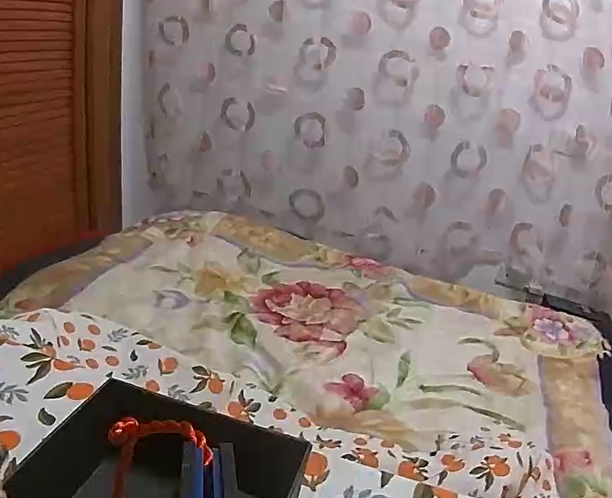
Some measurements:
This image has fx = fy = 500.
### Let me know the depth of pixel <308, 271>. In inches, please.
Roughly 51.3 in from the viewpoint.

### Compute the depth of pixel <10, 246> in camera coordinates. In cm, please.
Around 101.6 cm.

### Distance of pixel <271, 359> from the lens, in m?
It's about 0.895 m away.

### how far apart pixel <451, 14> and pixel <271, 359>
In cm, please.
~155.4 cm

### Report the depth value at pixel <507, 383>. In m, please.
Close to 0.940 m.

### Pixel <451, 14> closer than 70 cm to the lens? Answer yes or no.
no

